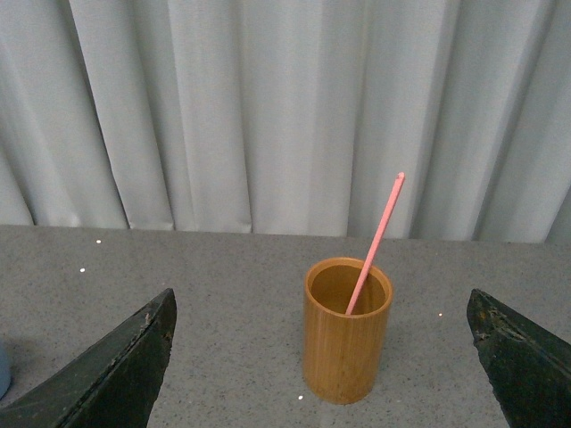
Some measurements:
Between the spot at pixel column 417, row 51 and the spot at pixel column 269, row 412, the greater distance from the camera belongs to the spot at pixel column 417, row 51.
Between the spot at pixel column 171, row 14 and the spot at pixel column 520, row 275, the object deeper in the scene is the spot at pixel column 520, row 275.
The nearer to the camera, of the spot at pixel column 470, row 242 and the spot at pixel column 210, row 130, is the spot at pixel column 210, row 130.
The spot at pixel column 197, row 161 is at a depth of 0.558 m.
